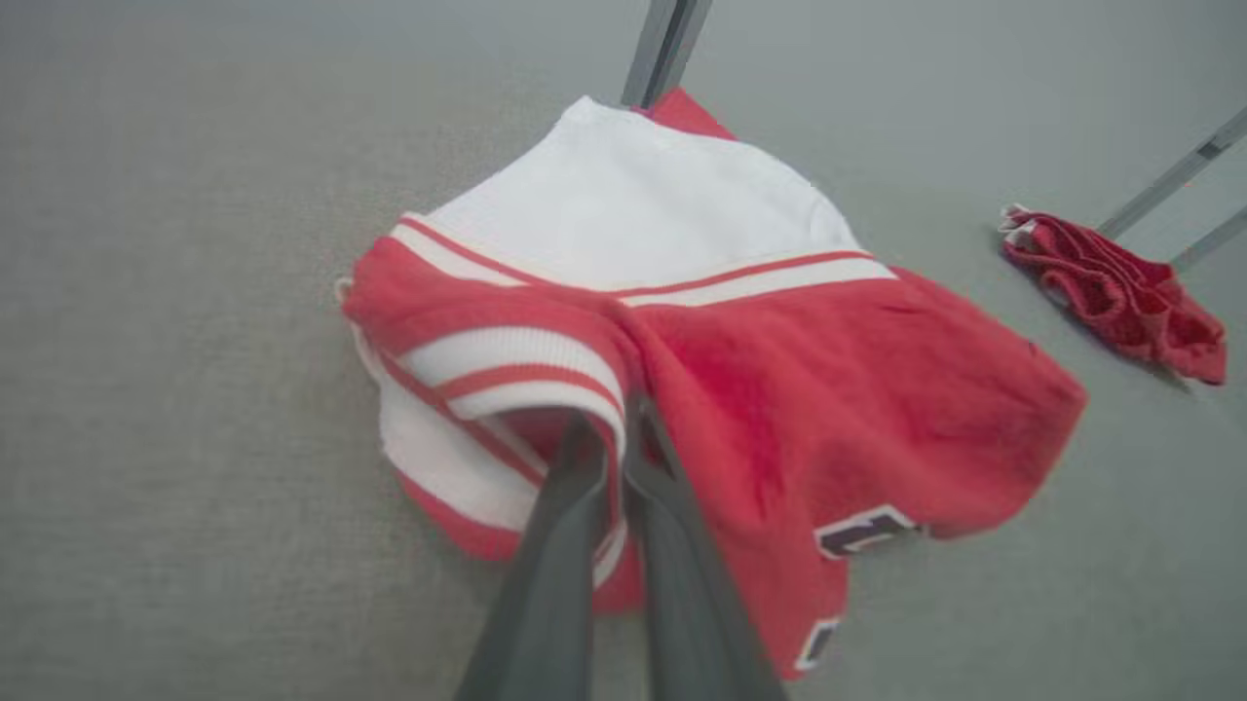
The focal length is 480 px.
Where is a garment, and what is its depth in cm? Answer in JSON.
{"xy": [1118, 290], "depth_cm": 31.5}
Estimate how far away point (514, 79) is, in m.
0.316
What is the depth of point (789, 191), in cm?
17.3
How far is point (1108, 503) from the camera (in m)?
0.228
